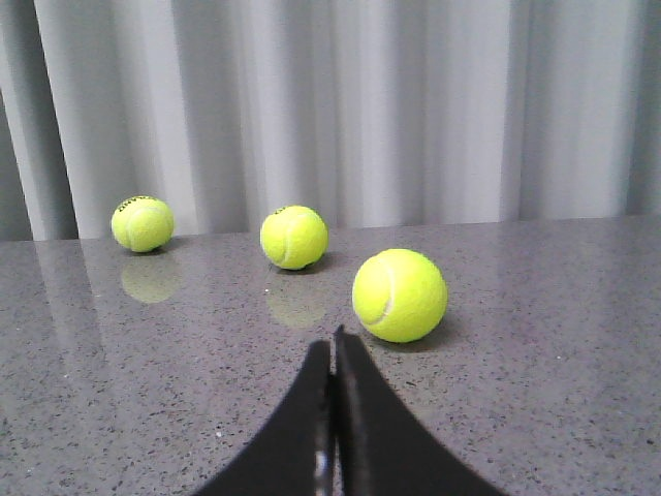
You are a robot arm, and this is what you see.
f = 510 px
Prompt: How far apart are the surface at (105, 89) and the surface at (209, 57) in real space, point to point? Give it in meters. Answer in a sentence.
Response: A string stretched from the surface at (105, 89) to the surface at (209, 57) would measure 0.139 meters.

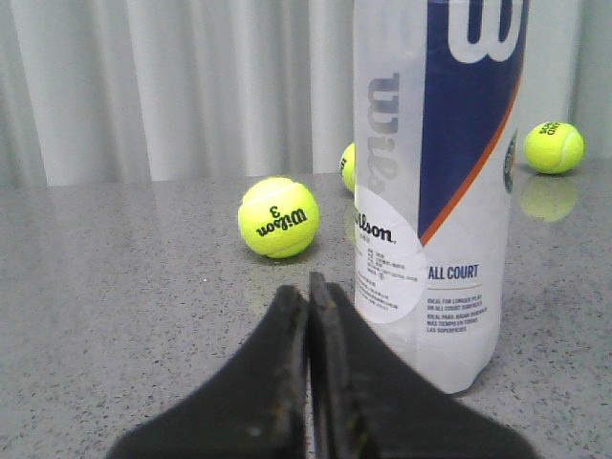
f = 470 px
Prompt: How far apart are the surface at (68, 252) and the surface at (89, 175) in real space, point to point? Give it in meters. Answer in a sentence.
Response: A string stretched from the surface at (68, 252) to the surface at (89, 175) would measure 0.262 meters.

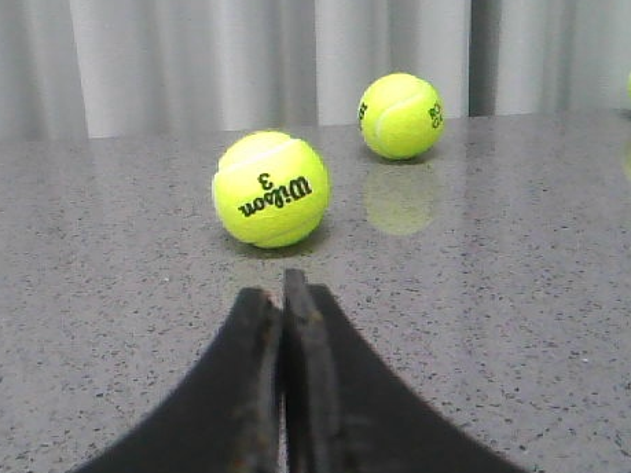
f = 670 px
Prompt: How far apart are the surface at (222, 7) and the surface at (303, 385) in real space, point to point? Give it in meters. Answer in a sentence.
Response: A string stretched from the surface at (222, 7) to the surface at (303, 385) would measure 0.566 meters.

